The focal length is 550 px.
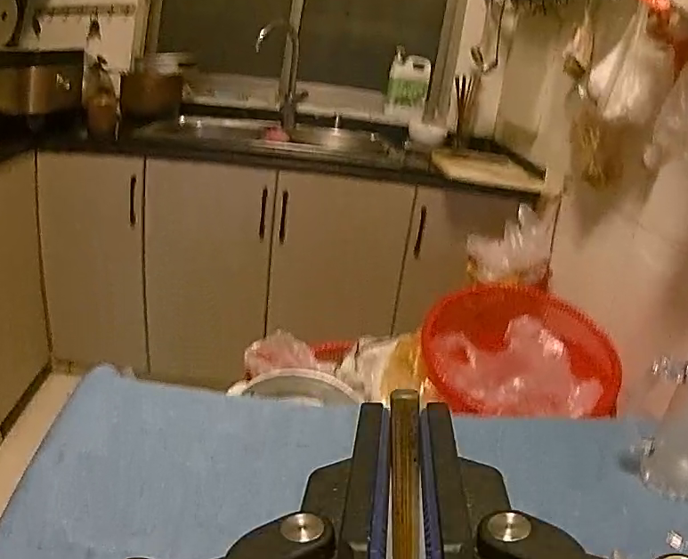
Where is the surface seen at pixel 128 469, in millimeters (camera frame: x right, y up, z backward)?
(-188, -161, -425)

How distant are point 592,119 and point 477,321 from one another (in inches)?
19.44

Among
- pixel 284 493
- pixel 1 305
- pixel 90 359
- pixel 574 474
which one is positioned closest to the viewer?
pixel 284 493

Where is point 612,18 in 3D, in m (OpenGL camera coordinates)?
(0.570, 0.574, -0.988)

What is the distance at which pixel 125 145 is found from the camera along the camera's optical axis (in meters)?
1.35

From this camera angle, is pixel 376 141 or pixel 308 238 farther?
pixel 376 141

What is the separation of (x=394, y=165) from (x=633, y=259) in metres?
0.68

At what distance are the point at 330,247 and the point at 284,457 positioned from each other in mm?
1024

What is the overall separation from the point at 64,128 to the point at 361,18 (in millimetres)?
1094

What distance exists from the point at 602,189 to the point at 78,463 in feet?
3.33

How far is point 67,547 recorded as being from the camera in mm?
334

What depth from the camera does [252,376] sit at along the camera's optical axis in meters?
0.91

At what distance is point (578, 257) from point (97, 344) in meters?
1.40

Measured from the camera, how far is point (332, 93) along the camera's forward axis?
1903 millimetres

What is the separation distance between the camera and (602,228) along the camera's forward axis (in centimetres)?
104.6

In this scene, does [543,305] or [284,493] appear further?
[543,305]

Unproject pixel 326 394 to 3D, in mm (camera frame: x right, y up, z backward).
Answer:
(-32, -193, -908)

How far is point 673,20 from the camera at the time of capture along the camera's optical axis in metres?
0.62

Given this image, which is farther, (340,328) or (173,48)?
(173,48)

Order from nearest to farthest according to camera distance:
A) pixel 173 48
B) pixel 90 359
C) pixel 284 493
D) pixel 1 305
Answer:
pixel 284 493 < pixel 1 305 < pixel 90 359 < pixel 173 48

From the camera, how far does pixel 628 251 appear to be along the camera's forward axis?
0.93 m

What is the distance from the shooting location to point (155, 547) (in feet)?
1.17

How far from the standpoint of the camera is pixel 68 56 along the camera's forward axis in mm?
1294
